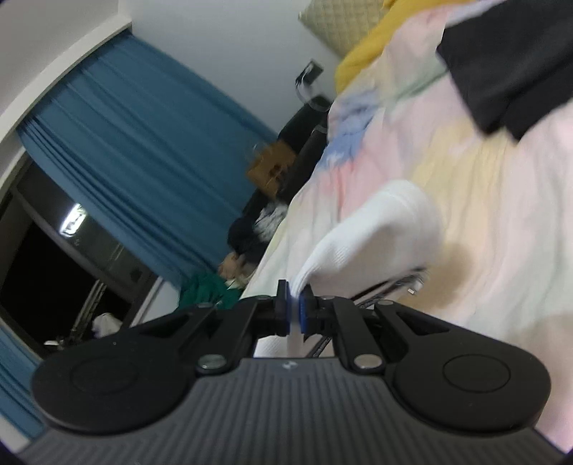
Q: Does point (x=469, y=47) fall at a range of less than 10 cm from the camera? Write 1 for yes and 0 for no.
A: 0
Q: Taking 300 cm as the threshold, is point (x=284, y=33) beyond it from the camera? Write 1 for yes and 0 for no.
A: 0
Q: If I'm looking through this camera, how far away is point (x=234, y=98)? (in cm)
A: 189.6 cm
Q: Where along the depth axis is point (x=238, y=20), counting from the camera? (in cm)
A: 129.2 cm
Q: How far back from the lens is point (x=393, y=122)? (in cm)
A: 49.6 cm
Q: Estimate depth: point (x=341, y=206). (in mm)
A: 495 mm
